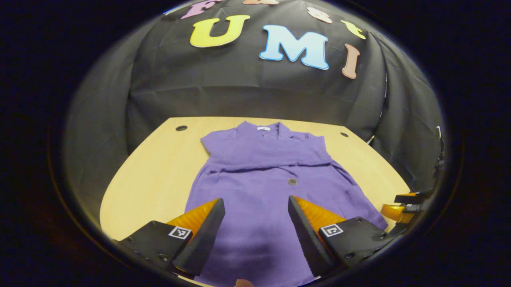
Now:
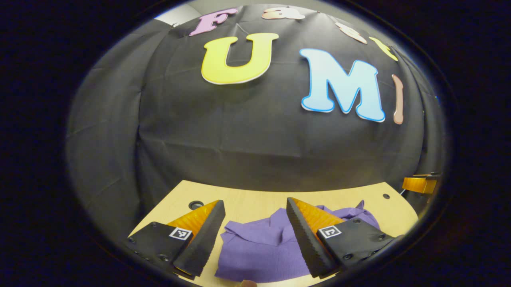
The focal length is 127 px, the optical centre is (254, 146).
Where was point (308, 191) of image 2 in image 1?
[269, 117]
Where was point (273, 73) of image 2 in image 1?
[242, 39]
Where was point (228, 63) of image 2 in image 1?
[210, 35]
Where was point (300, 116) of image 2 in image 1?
[258, 63]
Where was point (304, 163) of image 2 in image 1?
[262, 94]
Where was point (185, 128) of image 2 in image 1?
[174, 78]
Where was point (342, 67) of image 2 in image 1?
[294, 35]
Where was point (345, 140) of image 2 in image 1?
[293, 80]
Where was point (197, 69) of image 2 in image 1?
[186, 40]
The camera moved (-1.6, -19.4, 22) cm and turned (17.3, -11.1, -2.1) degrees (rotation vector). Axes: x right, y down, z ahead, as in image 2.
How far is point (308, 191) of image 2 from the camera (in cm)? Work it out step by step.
Same point in image 1: (269, 117)
Lens distortion: too large to triangulate
Estimated depth ≈ 51.2 cm
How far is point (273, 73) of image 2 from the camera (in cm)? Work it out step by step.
Same point in image 1: (242, 39)
Lens distortion: too large to triangulate
Estimated depth ≈ 41.6 cm
